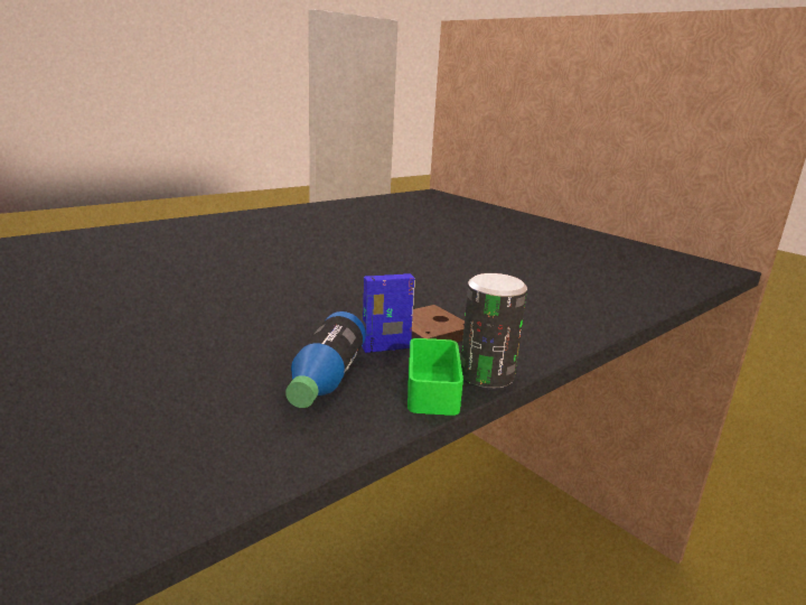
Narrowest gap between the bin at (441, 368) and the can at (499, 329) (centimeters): 0.4
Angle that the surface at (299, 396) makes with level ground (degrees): 90
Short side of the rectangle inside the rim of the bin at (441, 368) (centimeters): 5.0
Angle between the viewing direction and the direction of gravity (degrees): 68
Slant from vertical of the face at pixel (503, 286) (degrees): 89
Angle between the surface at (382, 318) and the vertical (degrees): 0
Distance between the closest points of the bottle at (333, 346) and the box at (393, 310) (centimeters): 0.5
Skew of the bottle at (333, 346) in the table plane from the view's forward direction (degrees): 10
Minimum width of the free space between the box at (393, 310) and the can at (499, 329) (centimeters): 8.0
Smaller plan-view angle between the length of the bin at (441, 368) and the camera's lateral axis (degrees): 89
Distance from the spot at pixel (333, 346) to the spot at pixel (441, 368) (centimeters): 14.7
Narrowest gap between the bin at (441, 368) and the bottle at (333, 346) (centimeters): 6.0
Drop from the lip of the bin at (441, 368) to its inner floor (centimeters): 3.5
